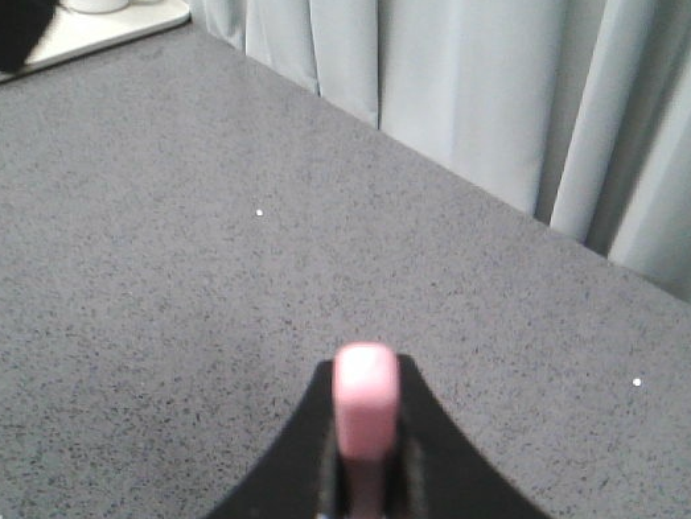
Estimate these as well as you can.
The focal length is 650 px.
[request] Who's farther from the camera here, the surface at [460, 317] or the light tray at [101, 33]?
[reply] the light tray at [101, 33]
[request] Give me the depth of the surface at [230, 60].
[reply] 799 millimeters
[request] Which is the closer of the two, the surface at [182, 75] or the surface at [168, 460]?
[reply] the surface at [168, 460]
[request] When you look at this picture and think about how far things are from the camera, which would you say is nearer, the surface at [671, 457] or the surface at [323, 476]?
[reply] the surface at [323, 476]
[request] how far away is the surface at [455, 123] from the camera in this shot
[reply] 611 millimeters
[request] What is the direct line distance between the surface at [182, 75] and the surface at [460, 317]?
[reply] 464 millimeters
[request] What's the distance between the light tray at [101, 33] and the surface at [230, 60]?
[reply] 167 millimeters
